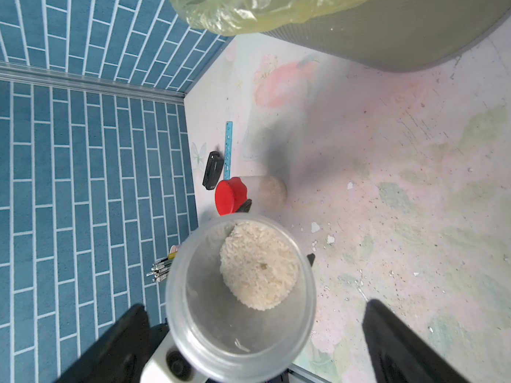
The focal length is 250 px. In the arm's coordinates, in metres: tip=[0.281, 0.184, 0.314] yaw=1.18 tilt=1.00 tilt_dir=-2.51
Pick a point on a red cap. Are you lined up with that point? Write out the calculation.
Red cap: pixel (230, 193)
Where the gripper would land if it went straight down: (471, 219)
Offset right in the picture ≈ -0.285 m
Offset up in the picture ≈ 0.011 m
Picture right, in the arm's axes = (cos(yaw), sin(yaw)) = (cos(1.18), sin(1.18)) = (0.381, 0.925)
Picture up, in the arm's axes = (-sin(yaw), cos(yaw)) = (-0.925, 0.381)
Move = offset right × picture right + offset up × picture up = -0.285 × (0.381, 0.925) + 0.011 × (-0.925, 0.381) = (-0.119, -0.259) m
Goal = tip + move = (0.281, 0.184) + (-0.119, -0.259) = (0.162, -0.075) m
Distance to move = √((-0.119)² + (-0.259)²) = 0.285 m
Lined up (within 0.02 m)? 0.285 ≥ 0.02, so no
